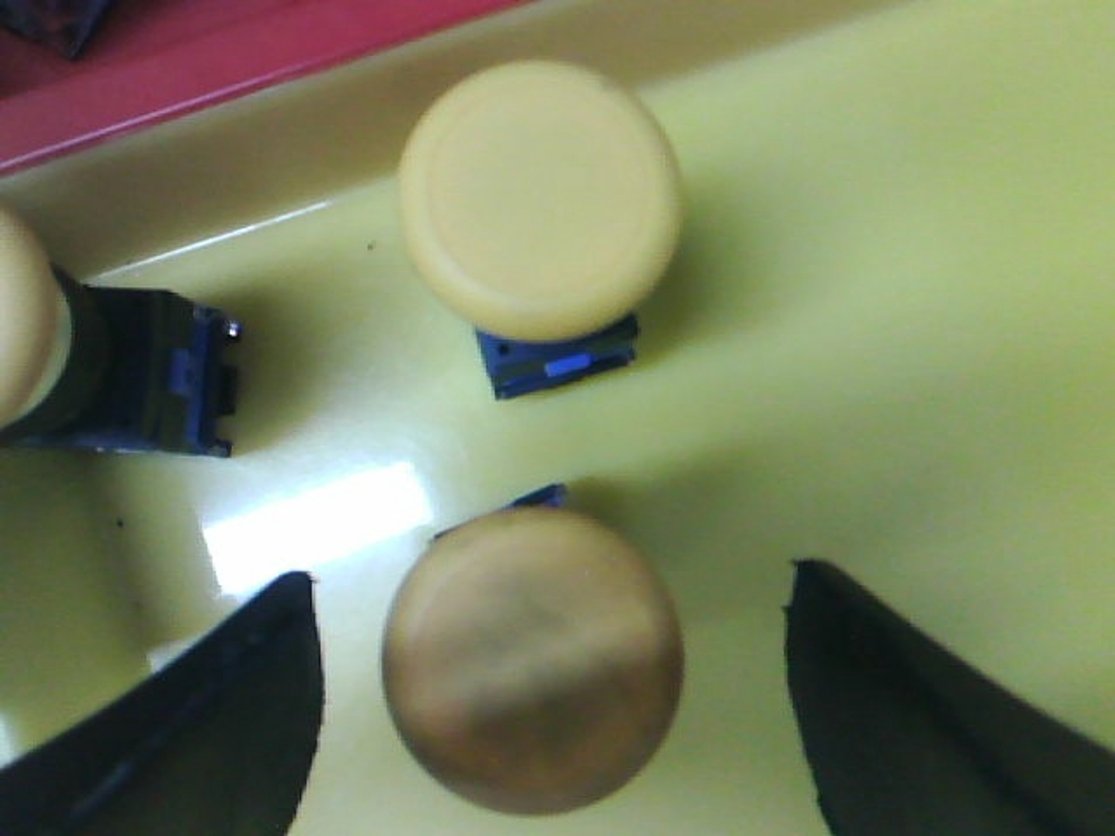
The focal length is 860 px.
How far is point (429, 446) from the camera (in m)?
0.19
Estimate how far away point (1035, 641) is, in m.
0.18
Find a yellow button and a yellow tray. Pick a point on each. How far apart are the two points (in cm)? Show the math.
Yellow button: pixel (540, 190), depth ≈ 11.4 cm
Yellow tray: pixel (868, 387), depth ≈ 18.9 cm
Difference in the image plane ≈ 7.5 cm
Depth difference = 18.9 - 11.4 = 7.5 cm
Straight-line distance = √(difference in the image plane² + depth difference²) = √(7.5² + 7.5²) = 10.6 cm
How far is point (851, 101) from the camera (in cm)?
19.7
